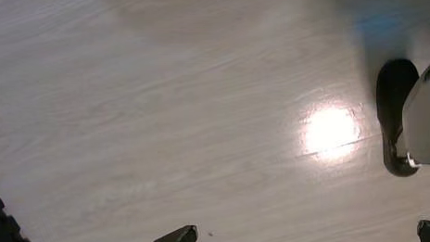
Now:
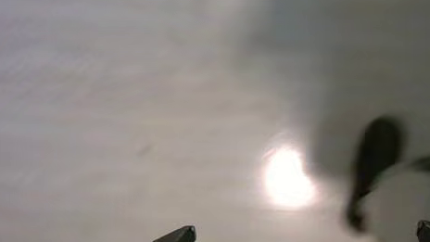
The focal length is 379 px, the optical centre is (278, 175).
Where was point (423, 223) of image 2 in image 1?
on the gripper
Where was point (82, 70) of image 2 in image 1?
[146, 192]
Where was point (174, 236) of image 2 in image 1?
on the gripper
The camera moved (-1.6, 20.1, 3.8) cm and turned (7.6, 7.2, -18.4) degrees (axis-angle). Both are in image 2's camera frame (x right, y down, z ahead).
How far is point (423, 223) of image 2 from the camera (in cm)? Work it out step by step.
Same point in image 1: it moves with the camera, so can't triangulate
Estimated depth ≈ 11.4 cm
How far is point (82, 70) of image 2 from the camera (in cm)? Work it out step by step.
Same point in image 1: (146, 192)
Lens distortion: small
With the camera's turn undone = (146, 192) rotated by (-7.6, -7.2, 18.4) degrees = (83, 191)
Disparity in y = 191 - 70 = 121 px
Pixels from centre = 191 - 175 = 16 px
Depth = (focal length × move down - pixels from centre × move ahead) / disparity = (379 × 20.1 - 16 × 3.8) / 121 = (7617.9 - 60.8) / 121 = 7557.1 / 121 = 62.5 cm
